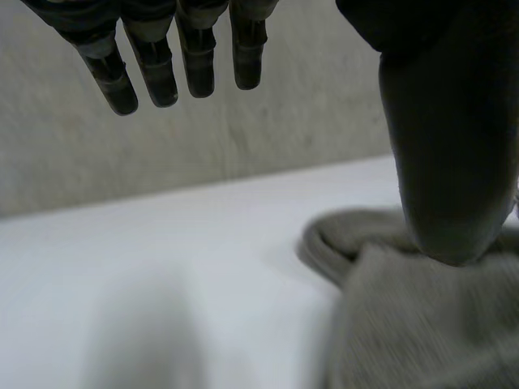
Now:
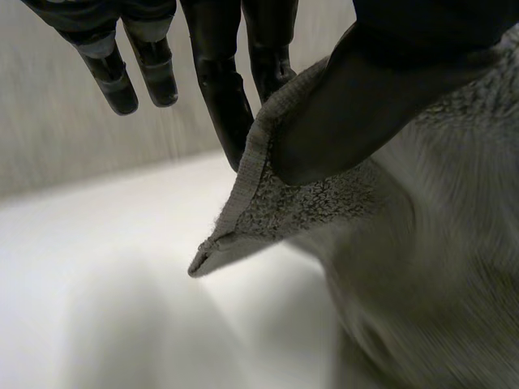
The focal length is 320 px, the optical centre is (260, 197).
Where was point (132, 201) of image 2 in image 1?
[190, 214]
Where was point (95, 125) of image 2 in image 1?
[165, 147]
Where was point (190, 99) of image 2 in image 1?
[245, 128]
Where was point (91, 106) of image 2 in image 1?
[164, 132]
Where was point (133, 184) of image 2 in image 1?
[191, 199]
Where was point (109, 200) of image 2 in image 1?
[171, 211]
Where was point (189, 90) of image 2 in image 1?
[245, 120]
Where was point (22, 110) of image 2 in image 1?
[113, 133]
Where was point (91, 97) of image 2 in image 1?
[164, 124]
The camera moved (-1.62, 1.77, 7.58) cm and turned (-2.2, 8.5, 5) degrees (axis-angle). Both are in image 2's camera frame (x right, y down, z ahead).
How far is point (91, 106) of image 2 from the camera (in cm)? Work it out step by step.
In image 1: (164, 132)
Lens distortion: small
With the camera's turn undone = (164, 132) rotated by (2.2, -8.5, -5) degrees = (102, 126)
Parallax in y = 126 - 106 = 20 px
Pixels from centre = 126 - 197 = -71 px
Depth = (focal length · move down - pixels from centre · move ahead) / parallax = (320 · 1.77 - (-71) · 7.58) / 20 = (566.4 - (-538.18)) / 20 = 1104.58 / 20 = 55.2 cm
